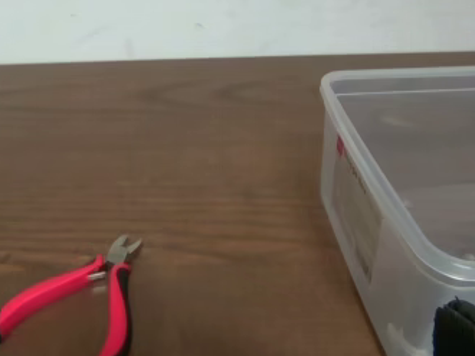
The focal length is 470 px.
(1) After a quarter turn to the right, which edge would the pliers at column 111, row 268 be closer to, the top or bottom?
Solution: top
(2) Relative to the pliers at column 111, row 268, is a rightward gripper move in the camera view a move toward or away from it?
Solution: away from
